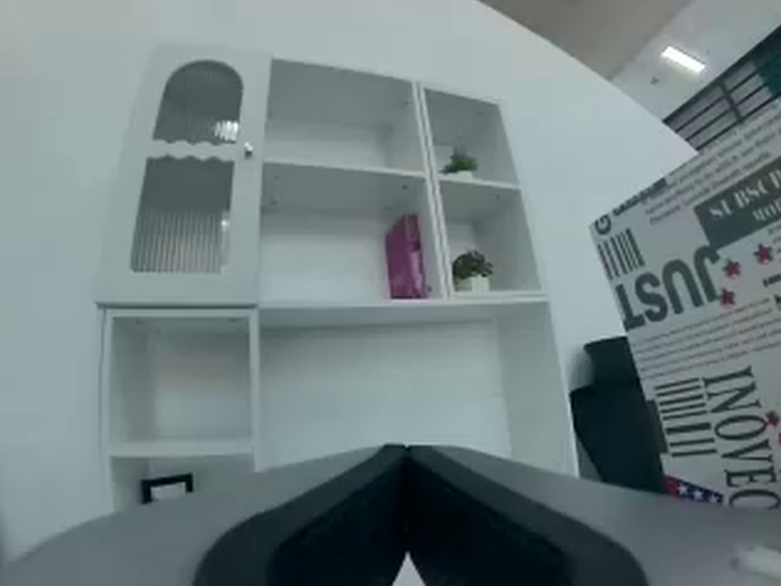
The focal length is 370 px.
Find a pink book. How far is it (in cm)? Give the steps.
Location: (406, 273)
Edges: (401, 219), (408, 297)
Size in the image = √((408 - 401)² + (297 - 219)²) = 78 px
Real size ≈ 20.3 cm
Depth = focal length × real size / size in the image = 370 × 20.3 / 78 = 96.3 cm
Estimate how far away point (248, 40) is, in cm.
119.2
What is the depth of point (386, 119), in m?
1.12
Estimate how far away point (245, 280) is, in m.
0.67
